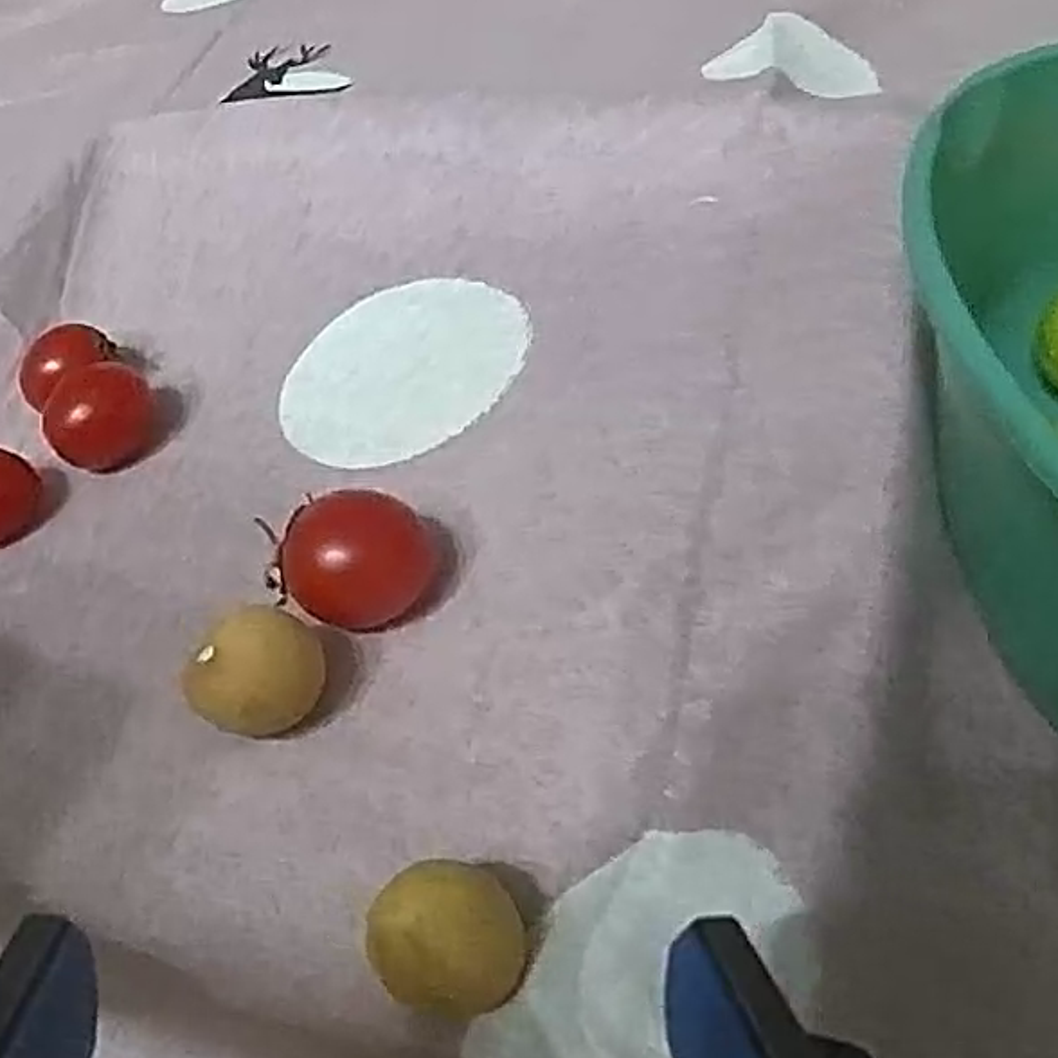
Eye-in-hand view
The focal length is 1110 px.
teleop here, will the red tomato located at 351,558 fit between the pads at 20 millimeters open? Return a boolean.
false
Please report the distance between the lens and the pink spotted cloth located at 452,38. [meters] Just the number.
0.396
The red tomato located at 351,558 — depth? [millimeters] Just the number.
221
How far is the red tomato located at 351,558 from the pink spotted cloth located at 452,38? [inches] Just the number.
11.4
